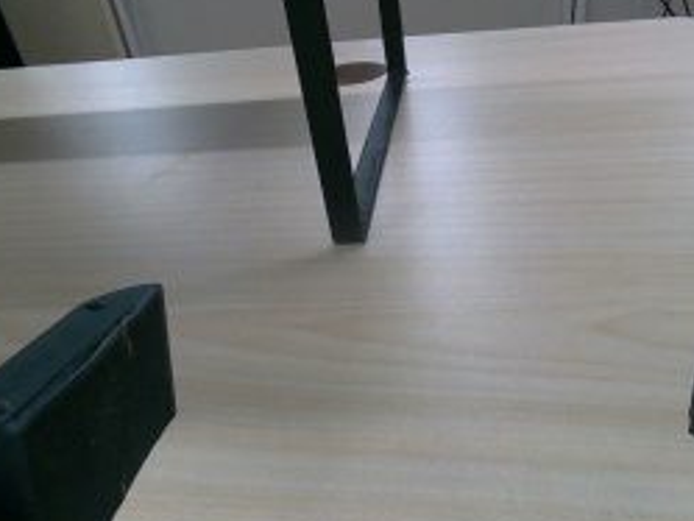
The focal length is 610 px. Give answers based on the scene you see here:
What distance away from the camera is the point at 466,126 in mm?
277

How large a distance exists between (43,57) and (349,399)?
185.4cm

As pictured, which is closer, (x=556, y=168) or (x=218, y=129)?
(x=556, y=168)

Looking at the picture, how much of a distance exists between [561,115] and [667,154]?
0.183ft

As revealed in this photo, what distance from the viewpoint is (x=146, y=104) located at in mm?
360

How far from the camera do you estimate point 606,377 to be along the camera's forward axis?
0.144m

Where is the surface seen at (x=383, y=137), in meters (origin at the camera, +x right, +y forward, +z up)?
(0.017, 0.274, 0.055)

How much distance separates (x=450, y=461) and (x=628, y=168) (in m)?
0.150

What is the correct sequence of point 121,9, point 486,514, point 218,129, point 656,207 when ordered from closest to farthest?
point 486,514
point 656,207
point 218,129
point 121,9

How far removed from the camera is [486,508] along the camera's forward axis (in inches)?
4.74

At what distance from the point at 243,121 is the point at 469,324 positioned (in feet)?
0.648

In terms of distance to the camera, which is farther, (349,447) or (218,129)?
(218,129)

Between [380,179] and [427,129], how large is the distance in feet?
0.169

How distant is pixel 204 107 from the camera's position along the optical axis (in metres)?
0.343

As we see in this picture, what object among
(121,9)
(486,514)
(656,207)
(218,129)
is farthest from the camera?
(121,9)

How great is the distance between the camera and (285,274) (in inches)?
7.80

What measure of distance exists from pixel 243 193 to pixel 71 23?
1.649 meters

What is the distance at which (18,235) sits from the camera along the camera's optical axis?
24.7 centimetres

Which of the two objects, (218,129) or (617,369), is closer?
(617,369)

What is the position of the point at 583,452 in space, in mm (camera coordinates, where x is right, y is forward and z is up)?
(51, 128, -41)

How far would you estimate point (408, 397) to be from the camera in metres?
0.148

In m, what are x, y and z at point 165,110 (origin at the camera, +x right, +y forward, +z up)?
(-0.102, 0.347, 0.085)

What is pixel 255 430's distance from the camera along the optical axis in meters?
0.146
